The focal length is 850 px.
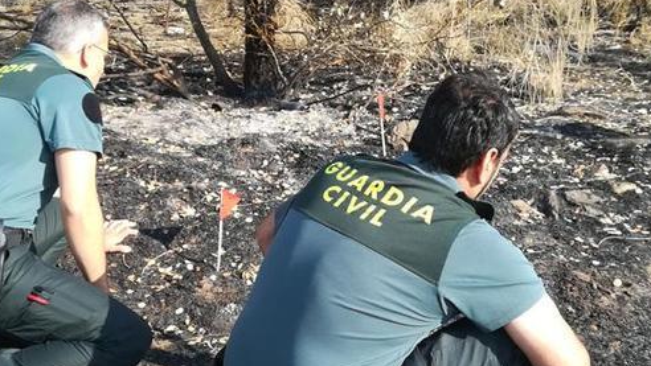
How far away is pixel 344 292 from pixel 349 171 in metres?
0.27

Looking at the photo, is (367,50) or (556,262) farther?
(367,50)

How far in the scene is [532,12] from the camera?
5661 millimetres

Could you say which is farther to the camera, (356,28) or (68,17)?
(356,28)

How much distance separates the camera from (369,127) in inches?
172

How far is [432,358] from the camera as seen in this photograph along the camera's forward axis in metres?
1.91

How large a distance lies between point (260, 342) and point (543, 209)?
6.97 feet

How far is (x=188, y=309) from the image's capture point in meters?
2.94

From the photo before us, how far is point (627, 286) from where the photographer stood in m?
3.16

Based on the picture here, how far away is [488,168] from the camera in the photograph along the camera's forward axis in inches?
76.7

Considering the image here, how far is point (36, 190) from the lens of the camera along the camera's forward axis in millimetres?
2391

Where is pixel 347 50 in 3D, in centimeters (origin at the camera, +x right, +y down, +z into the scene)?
(11, -70, 459)

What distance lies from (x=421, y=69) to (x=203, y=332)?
2680 mm

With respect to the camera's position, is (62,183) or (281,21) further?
(281,21)

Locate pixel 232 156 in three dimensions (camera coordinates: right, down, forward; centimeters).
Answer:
(-43, -12, 394)

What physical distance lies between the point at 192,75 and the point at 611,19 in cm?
302

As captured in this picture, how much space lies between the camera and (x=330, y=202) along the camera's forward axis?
1798 mm

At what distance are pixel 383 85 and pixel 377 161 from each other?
290 cm

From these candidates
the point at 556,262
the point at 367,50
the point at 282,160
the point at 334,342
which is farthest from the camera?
the point at 367,50

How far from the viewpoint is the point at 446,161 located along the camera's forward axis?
6.29 feet

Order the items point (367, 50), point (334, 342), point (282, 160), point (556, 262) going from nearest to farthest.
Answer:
point (334, 342) < point (556, 262) < point (282, 160) < point (367, 50)

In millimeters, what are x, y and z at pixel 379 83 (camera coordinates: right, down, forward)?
(291, -540, 4720)

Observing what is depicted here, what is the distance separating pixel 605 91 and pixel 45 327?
369 cm
